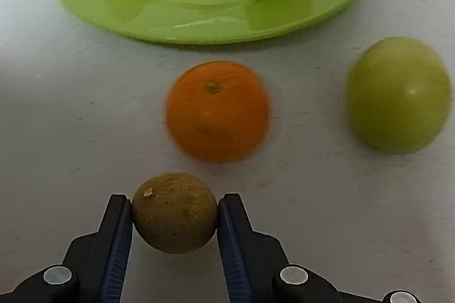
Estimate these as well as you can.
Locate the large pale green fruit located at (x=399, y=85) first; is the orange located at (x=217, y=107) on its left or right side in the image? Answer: Left.
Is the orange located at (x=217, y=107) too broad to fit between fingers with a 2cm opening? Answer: Yes.
